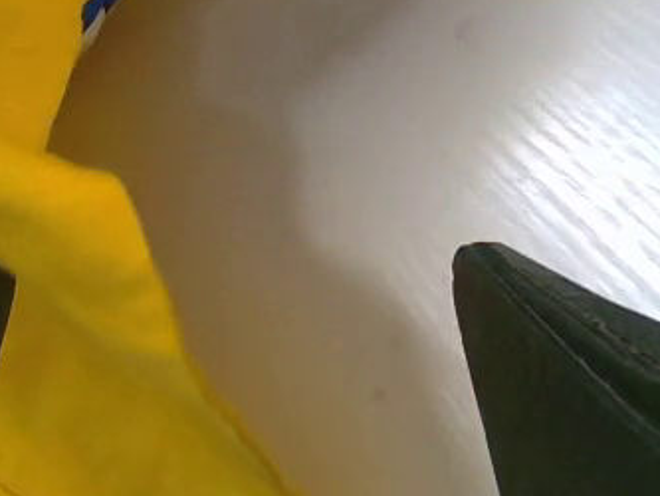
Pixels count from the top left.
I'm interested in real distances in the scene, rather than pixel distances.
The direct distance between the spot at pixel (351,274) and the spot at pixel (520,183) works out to forty-eight millimetres.
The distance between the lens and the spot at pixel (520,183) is one hundred ninety millimetres.
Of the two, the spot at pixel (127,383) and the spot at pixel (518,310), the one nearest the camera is the spot at pixel (518,310).
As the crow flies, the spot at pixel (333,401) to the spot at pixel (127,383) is sixty-three millimetres.
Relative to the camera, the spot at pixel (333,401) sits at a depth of two hundred five millimetres.
